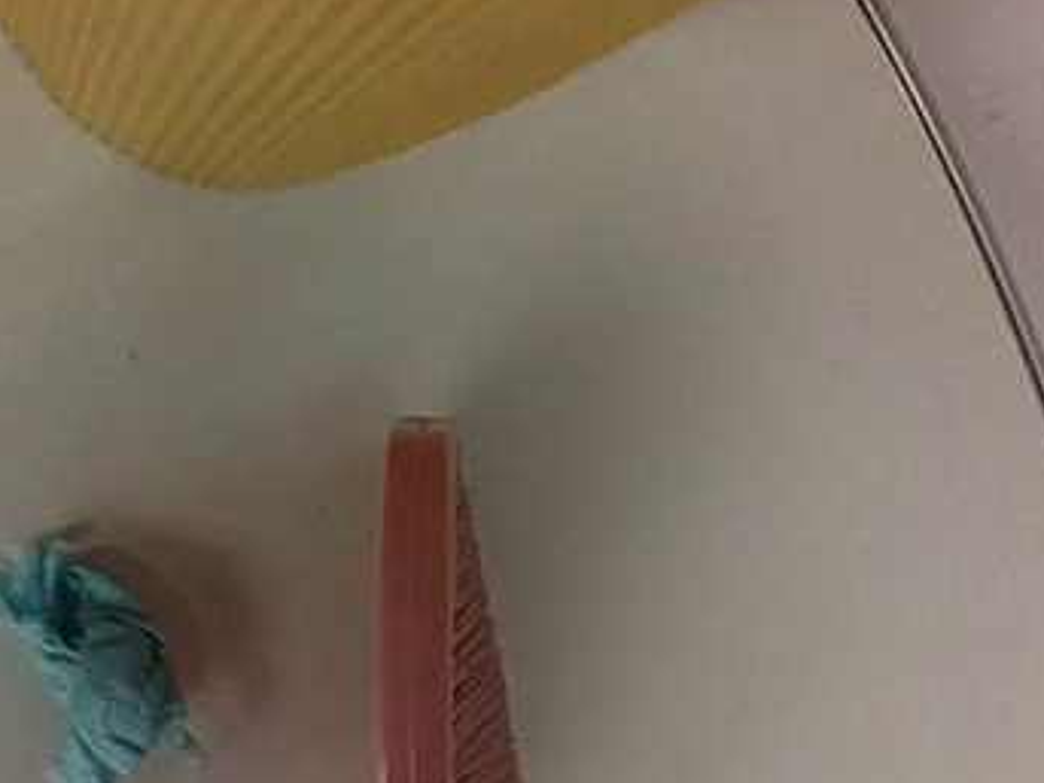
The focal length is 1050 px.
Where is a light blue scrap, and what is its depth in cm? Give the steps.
Position in the image: (92, 665)
Endpoints: (46, 534), (133, 775)
Apparent size = sqrt((133 - 46)^2 + (775 - 534)^2) = 256 px
Real size ≈ 4.8 cm
Depth = focal length * real size / apparent size = 1050 * 4.8 / 256 = 19.7 cm
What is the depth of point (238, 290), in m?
0.218
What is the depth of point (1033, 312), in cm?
38.5
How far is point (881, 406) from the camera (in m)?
0.313
